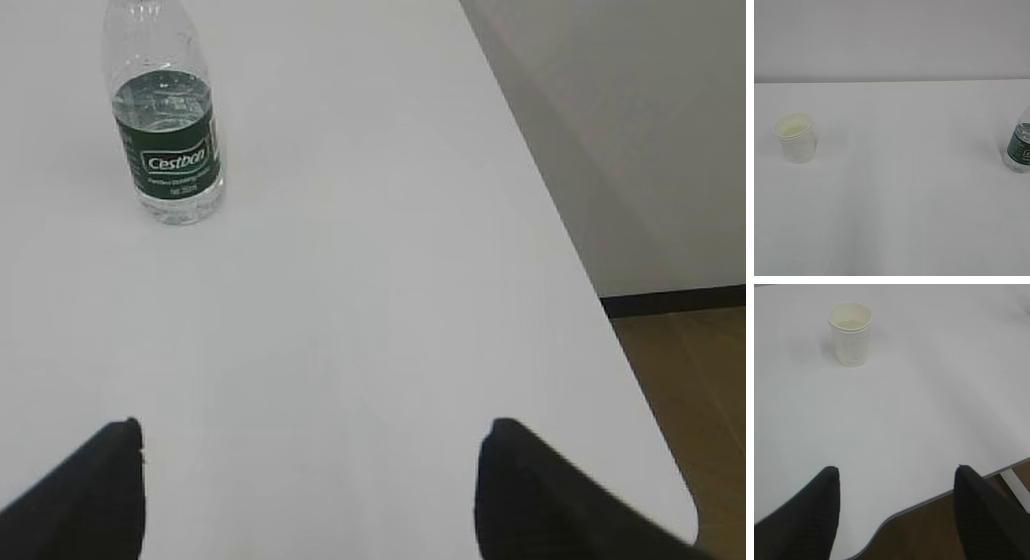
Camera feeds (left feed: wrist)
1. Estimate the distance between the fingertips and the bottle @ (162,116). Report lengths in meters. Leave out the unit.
0.295
